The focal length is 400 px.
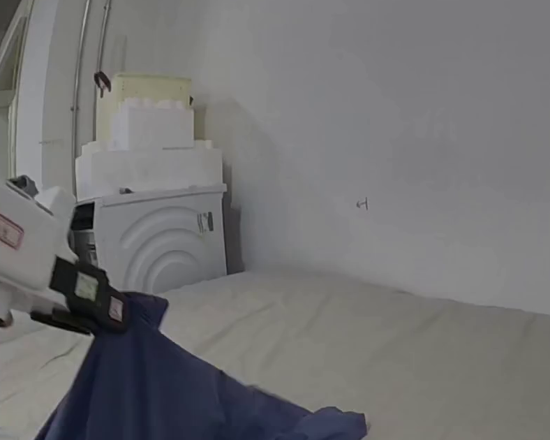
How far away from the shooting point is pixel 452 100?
1.106 metres

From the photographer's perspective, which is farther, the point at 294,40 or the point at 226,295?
the point at 294,40

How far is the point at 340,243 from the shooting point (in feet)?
4.636

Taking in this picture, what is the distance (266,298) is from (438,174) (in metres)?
0.630

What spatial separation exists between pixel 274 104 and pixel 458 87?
0.750m

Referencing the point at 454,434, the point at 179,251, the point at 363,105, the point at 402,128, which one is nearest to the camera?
the point at 454,434

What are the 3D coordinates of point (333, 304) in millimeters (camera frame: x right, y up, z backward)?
(154, -221, -1030)

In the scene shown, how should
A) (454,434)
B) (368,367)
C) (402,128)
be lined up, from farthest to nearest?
1. (402,128)
2. (368,367)
3. (454,434)

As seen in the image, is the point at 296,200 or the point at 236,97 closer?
the point at 296,200

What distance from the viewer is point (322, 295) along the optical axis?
3.678 feet

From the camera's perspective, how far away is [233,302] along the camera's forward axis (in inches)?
43.62

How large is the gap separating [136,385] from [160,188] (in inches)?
48.31

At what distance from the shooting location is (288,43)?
1559 mm

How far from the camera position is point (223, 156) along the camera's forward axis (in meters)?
1.859

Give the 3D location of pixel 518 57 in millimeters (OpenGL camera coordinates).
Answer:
(630, 515, -958)

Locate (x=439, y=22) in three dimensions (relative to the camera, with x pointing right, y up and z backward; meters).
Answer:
(0.449, 0.658, -1.123)

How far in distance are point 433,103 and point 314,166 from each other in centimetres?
49.4

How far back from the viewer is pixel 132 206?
1.375 metres

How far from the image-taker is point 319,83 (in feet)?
4.775

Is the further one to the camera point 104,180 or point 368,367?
point 104,180

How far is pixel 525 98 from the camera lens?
94.9 cm

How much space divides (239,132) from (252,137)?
94 mm

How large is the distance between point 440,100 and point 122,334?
43.44 inches
